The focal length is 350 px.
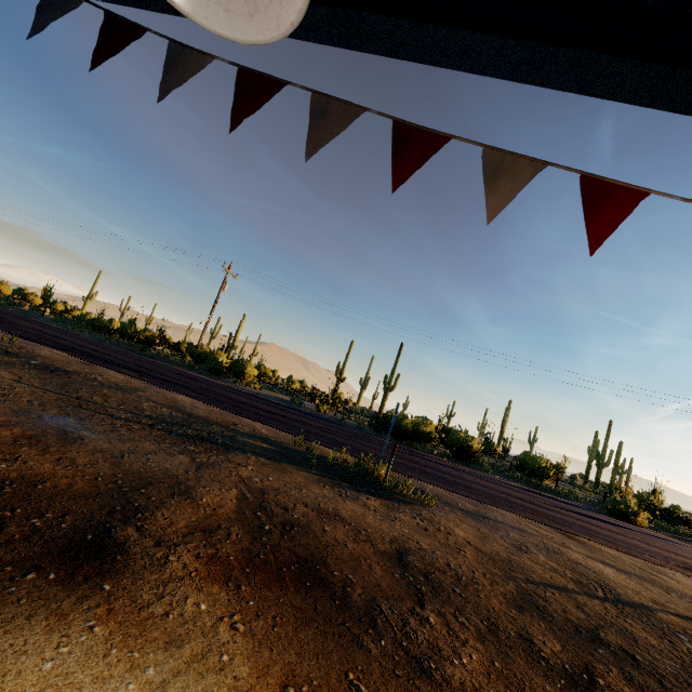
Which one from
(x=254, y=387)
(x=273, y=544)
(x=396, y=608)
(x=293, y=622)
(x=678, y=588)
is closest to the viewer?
(x=293, y=622)

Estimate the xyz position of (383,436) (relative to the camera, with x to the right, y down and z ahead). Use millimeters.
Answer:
(2197, 5317, 20375)

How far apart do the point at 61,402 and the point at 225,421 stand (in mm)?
3583

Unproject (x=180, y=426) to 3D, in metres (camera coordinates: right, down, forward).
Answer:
(-3.36, 1.63, 7.00)

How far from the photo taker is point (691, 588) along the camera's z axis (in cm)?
751

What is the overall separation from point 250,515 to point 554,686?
10.8ft

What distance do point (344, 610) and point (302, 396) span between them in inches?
1139

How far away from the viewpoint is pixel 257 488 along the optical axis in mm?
5074

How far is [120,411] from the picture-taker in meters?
6.75

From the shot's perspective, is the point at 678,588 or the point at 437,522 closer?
the point at 437,522

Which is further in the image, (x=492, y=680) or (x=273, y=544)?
(x=273, y=544)

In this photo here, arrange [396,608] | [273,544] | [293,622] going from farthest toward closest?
1. [273,544]
2. [396,608]
3. [293,622]

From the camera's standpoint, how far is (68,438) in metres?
4.67

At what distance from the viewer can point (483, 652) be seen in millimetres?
3076

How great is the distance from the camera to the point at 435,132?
6.06ft

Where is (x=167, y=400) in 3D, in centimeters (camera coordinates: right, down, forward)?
(-471, 144, 910)

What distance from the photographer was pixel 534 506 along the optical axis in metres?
11.4

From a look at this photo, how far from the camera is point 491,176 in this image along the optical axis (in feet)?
5.87

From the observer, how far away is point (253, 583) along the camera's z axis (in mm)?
2934

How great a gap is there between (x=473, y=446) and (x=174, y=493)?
19318 millimetres

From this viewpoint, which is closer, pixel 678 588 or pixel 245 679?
pixel 245 679

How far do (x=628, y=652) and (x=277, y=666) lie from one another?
13.5 feet

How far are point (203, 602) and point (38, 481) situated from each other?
227 centimetres
